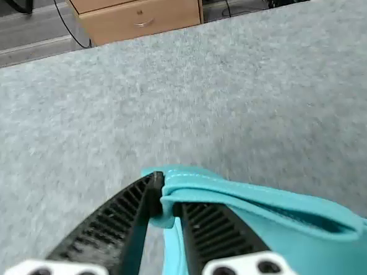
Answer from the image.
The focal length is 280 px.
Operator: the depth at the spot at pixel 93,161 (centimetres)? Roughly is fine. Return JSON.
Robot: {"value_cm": 39}
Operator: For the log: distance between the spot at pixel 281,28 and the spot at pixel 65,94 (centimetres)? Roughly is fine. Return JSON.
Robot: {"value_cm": 34}
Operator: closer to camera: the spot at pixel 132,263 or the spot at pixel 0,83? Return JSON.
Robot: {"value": "spot at pixel 132,263"}
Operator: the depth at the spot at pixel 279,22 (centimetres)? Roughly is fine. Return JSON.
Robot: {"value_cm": 41}
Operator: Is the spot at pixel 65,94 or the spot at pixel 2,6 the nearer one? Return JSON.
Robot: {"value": "spot at pixel 65,94"}
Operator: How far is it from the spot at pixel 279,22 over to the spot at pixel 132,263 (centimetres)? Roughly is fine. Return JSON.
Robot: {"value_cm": 41}
